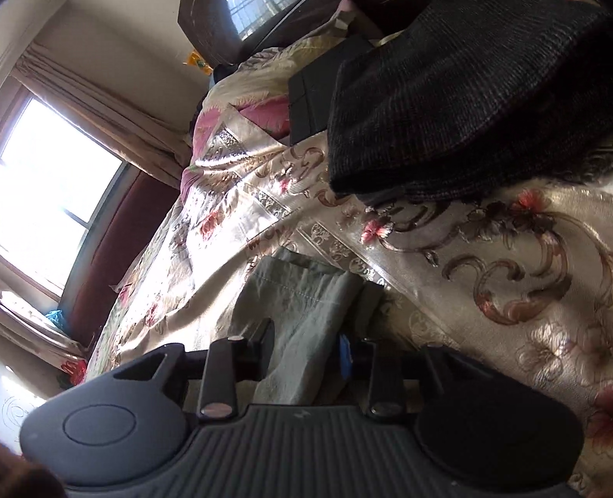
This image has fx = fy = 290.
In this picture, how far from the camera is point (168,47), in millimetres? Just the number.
1483
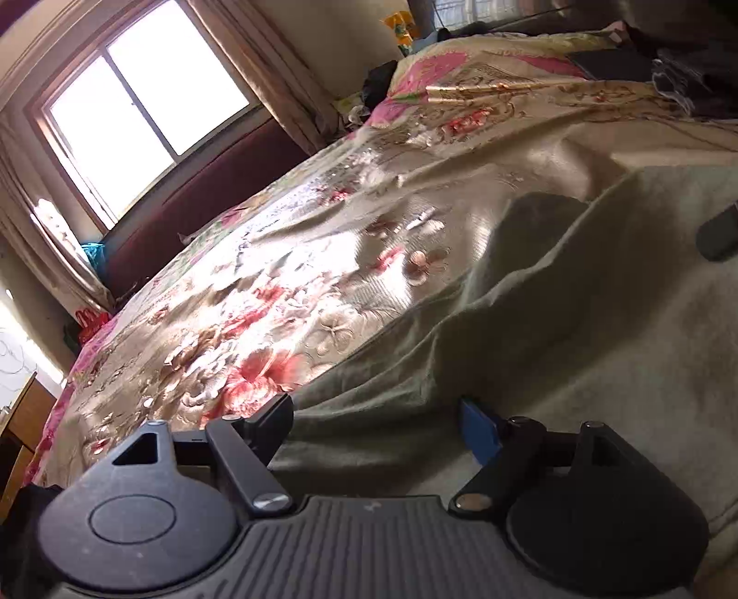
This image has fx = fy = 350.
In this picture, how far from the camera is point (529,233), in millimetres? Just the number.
171
